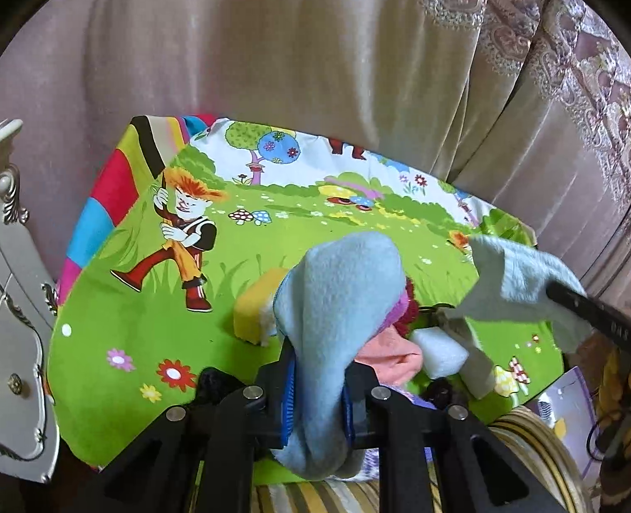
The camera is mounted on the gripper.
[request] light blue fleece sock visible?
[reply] yep
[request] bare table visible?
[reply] nope
